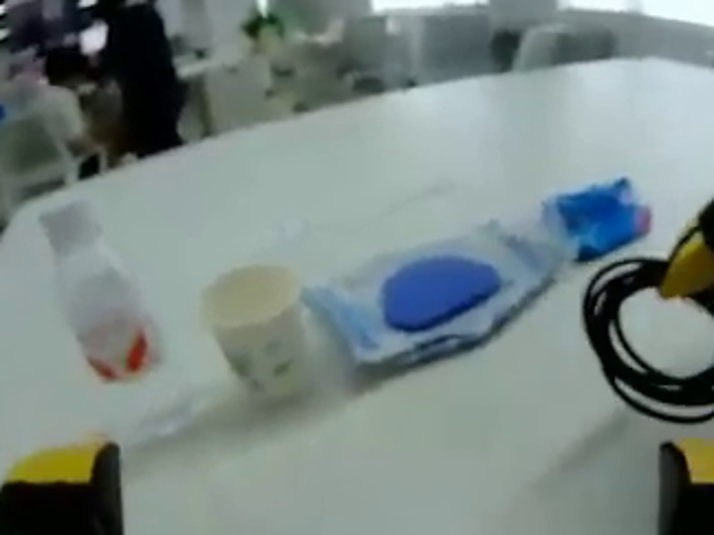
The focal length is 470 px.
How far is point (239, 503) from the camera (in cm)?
23.8
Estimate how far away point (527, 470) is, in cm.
24.3
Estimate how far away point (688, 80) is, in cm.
127.2
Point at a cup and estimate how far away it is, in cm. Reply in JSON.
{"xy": [252, 300], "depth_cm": 30.5}
